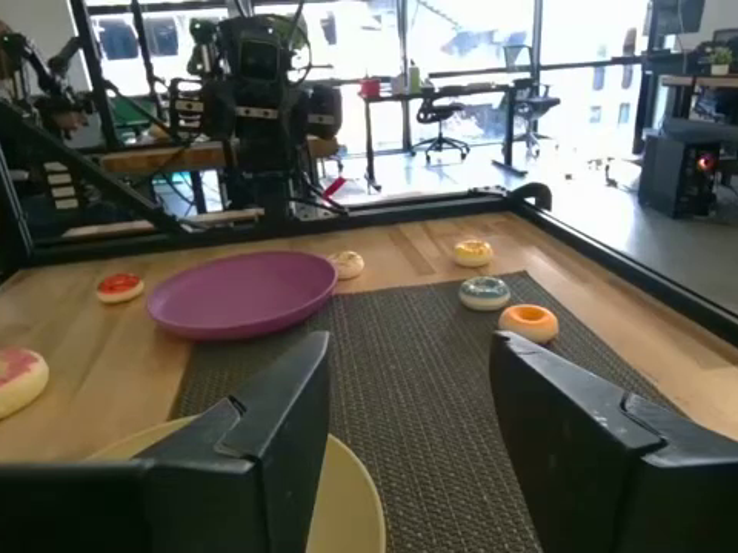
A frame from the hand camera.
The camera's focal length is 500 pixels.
Input: What's the depth to pixel column 561, row 327?
A) 0.263 metres
B) 0.440 metres
Output: B)
Input: Distance from camera to pixel column 437, row 309: does it exceed 0.3 metres?
A) No
B) Yes
Output: B)
Input: For this image, determine the depth of pixel column 119, row 321.
A) 0.273 metres
B) 0.515 metres
Output: B)
Input: What distance separates pixel column 635, row 209 from the camera?
A) 7.203 metres
B) 3.329 metres
C) 15.587 metres
Output: B)
Input: Check if pixel column 643, row 200 is closer to camera than pixel column 712, row 311.
A) No
B) Yes
Output: A)
Input: What's the distance to pixel column 162, row 401 from the camera position?
A) 0.382 metres
B) 0.535 metres
C) 0.273 metres
Output: A)
